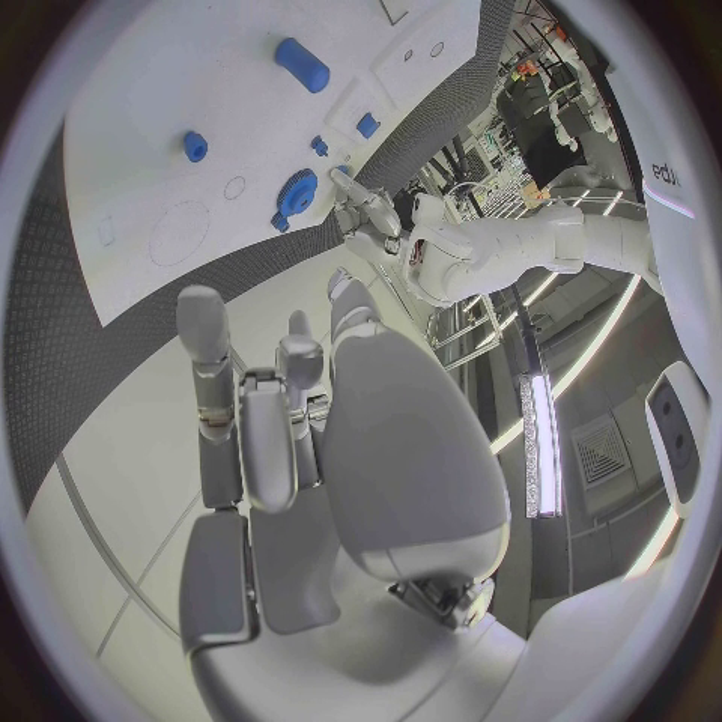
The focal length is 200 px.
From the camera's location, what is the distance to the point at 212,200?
5.65 inches

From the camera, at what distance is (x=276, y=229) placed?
286 millimetres

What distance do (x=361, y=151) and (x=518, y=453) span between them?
262.9 cm

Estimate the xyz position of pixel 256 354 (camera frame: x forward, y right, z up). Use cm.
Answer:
(103.2, -53.1, 3.1)

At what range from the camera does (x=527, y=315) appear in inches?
22.95

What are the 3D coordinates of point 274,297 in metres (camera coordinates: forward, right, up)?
(1.113, -0.464, 0.301)

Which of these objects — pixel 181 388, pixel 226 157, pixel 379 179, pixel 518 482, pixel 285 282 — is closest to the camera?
pixel 226 157

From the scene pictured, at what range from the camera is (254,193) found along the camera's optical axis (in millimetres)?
184

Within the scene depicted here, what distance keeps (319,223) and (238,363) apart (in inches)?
30.65

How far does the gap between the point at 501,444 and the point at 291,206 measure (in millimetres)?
1796

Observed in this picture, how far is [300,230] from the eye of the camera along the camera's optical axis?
37.3 cm

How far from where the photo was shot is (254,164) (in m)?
0.15

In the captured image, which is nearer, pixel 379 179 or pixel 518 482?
pixel 379 179

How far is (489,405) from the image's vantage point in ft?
7.42

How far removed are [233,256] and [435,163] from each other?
800mm

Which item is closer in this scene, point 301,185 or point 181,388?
point 301,185

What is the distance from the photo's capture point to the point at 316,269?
1.28 m

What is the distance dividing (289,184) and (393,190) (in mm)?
500

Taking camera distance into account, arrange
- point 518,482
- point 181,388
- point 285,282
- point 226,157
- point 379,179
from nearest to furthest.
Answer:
point 226,157 < point 379,179 < point 181,388 < point 285,282 < point 518,482

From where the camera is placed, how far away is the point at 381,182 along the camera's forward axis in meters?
0.46

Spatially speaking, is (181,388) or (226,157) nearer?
(226,157)

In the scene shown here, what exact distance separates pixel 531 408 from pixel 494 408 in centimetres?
208.9

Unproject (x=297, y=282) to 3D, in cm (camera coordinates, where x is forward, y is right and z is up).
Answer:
(120.0, -35.4, 39.6)
